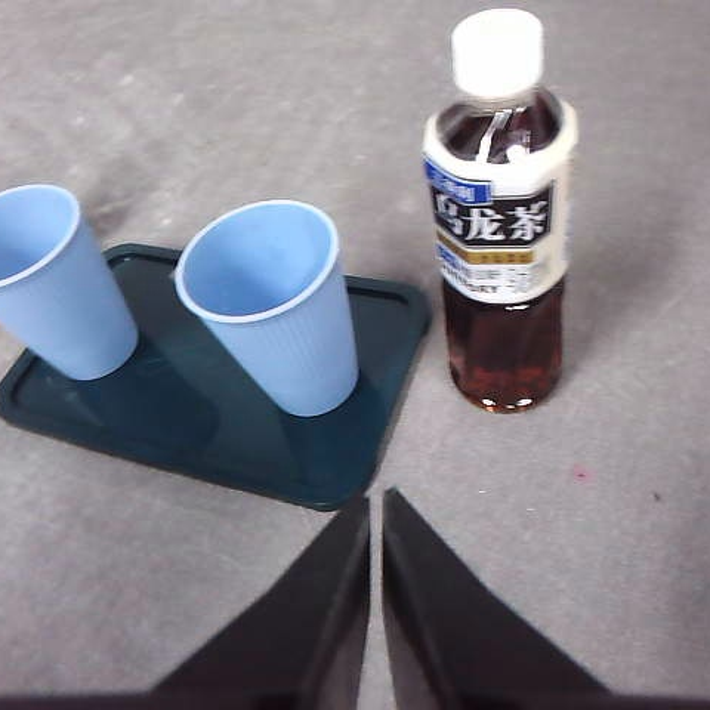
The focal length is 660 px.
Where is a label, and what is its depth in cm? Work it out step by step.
Location: (500, 240)
Opposite edges: (437, 229), (564, 229)
Apparent span = 564 - 437 = 127 px
Real span ≈ 5.4 cm
Distance from the camera = focal length × real span / apparent span = 660 × 5.4 / 127 = 28.1 cm
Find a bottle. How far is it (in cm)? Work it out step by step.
Location: (497, 148)
Opposite edges: (432, 205), (567, 214)
Apparent span = √((567 - 432)² + (214 - 205)²) = 135 px
Real span ≈ 5.6 cm
Distance from the camera = focal length × real span / apparent span = 660 × 5.6 / 135 = 27.4 cm
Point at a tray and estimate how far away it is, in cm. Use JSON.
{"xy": [181, 410], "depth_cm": 41.0}
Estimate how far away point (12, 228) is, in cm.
40.1
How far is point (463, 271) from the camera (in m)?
0.302
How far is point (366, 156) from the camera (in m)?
0.528
